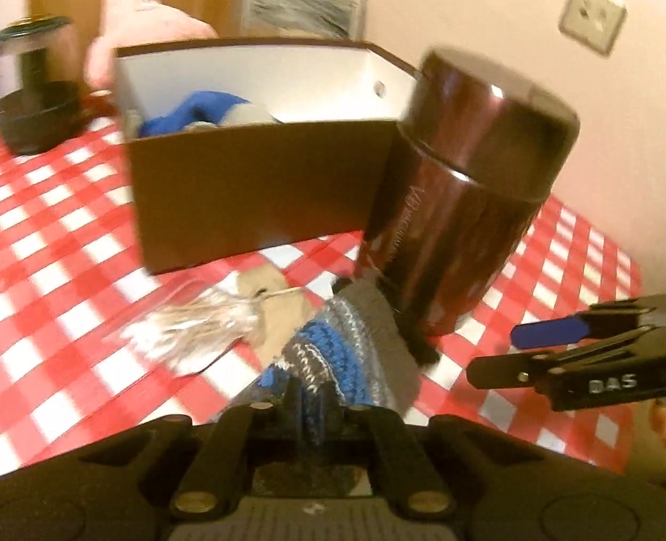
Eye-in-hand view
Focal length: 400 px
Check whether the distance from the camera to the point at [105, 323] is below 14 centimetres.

No.

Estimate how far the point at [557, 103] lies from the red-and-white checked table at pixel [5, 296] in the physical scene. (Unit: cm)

42.4 centimetres.

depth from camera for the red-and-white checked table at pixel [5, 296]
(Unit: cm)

23.9 centimetres.

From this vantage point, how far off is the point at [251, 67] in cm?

44.4 centimetres.

